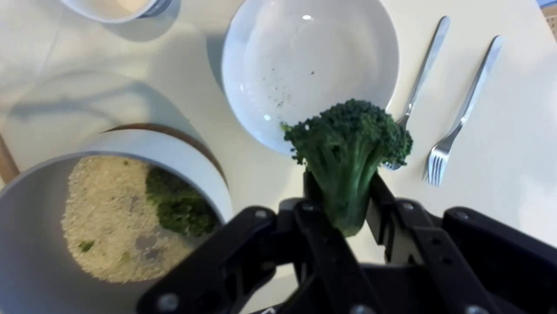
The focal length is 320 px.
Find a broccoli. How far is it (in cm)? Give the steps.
Location: (349, 140)
Edges: (316, 182), (405, 129)
Size in pixels = √((405 - 316)² + (182 - 129)²) = 104 px
Real size ≈ 4.9 cm
Distance from the camera = focal length × real size / size in pixels = 320 × 4.9 / 104 = 15.1 cm
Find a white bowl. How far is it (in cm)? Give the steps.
Location: (310, 55)
Edges: (222, 76), (397, 76)
Size in pixels = 397 - 222 = 175 px
Real size ≈ 18.1 cm
Distance from the camera = focal length × real size / size in pixels = 320 × 18.1 / 175 = 33.1 cm
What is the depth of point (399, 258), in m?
0.12
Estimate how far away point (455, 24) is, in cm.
37.4
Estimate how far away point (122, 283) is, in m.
0.37
